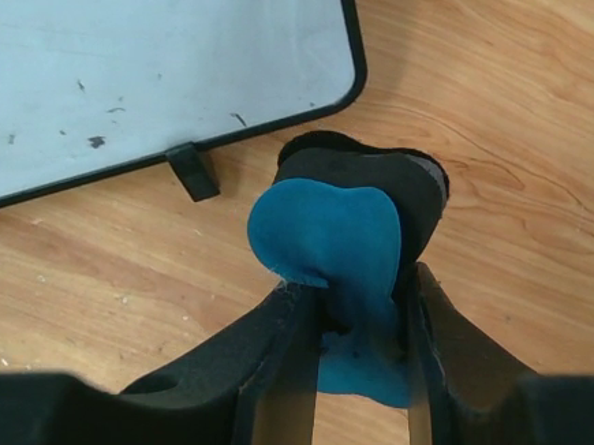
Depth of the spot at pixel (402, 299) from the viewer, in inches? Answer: 4.8 in
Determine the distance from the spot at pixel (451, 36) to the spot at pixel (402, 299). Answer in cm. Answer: 21.2 cm
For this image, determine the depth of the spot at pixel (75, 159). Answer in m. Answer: 0.261 m
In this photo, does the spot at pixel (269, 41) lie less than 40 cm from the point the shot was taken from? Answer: yes
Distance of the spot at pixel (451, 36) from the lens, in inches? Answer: 11.5 in
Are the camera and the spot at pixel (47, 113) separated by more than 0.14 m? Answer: yes
